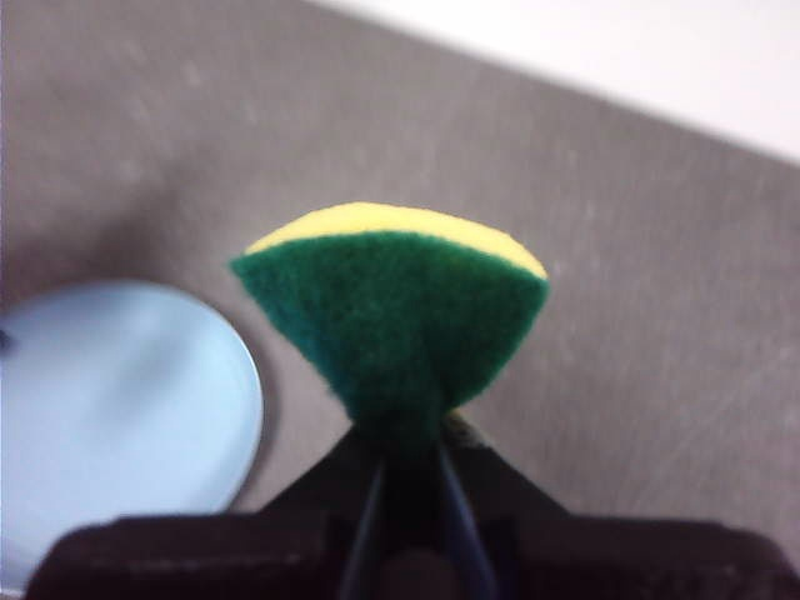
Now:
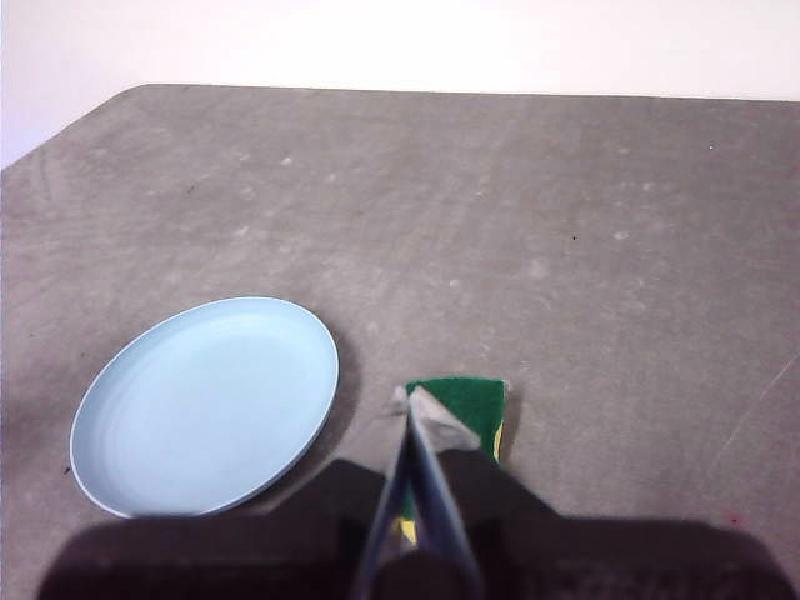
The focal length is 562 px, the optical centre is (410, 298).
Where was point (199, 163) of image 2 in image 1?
[61, 37]
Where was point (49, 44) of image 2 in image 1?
out of view
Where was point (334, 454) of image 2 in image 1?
[246, 503]
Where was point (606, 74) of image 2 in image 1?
[565, 52]
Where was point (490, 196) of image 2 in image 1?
[430, 183]
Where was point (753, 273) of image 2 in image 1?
[664, 333]
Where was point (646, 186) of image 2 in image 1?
[584, 207]
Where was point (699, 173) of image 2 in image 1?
[633, 202]
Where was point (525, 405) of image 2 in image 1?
hidden
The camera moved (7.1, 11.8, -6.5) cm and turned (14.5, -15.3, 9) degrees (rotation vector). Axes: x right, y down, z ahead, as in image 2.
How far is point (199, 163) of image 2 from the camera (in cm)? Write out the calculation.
Same point in image 1: (61, 37)
Lens distortion: small
With the camera's turn undone = (61, 37) rotated by (-14.5, 15.3, -9) degrees = (239, 250)
Parallax in y = 250 - 163 = 87 px
Pixels from centre = 250 - 298 = -48 px
Depth = (focal length × move down - pixels from centre × move ahead) / parallax = (562 × 11.8 - (-48) × (-6.5)) / 87 = (6631.6 - 312) / 87 = 6319.6 / 87 = 72.6 cm
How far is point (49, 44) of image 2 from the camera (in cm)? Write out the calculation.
Same point in image 1: out of view, so can't triangulate
Depth ≈ 97.3 cm
